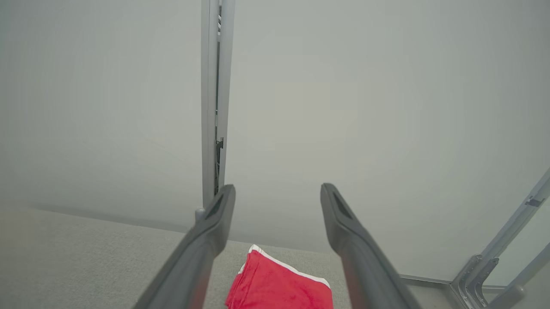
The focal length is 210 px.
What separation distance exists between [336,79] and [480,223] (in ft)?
2.004

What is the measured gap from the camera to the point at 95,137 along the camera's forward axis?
550mm

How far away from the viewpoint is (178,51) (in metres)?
0.458

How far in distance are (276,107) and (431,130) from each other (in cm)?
36.9

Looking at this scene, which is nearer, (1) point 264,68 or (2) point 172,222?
(1) point 264,68

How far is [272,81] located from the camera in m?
0.473

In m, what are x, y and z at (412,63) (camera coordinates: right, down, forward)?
(0.287, -0.227, 0.435)

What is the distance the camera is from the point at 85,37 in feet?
1.464

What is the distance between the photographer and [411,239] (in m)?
0.642

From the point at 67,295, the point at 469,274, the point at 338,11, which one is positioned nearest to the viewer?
the point at 67,295

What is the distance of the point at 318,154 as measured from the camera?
0.541m

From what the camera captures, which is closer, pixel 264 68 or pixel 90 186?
pixel 264 68

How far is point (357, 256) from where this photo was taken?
68mm

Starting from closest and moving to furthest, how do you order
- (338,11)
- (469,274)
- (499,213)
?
(338,11), (499,213), (469,274)

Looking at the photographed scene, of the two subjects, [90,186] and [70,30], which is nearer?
[70,30]

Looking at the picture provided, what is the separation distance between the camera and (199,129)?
1.763ft

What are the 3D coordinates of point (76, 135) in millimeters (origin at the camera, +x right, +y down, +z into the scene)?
(-529, -97, 547)

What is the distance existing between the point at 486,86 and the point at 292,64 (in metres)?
0.431

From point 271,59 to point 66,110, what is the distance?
1.746 ft

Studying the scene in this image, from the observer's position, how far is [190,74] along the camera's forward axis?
18.84 inches

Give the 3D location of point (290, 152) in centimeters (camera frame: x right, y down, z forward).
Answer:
(3.9, -5.0, 54.5)

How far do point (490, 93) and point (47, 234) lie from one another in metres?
0.978

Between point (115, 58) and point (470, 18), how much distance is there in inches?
29.62
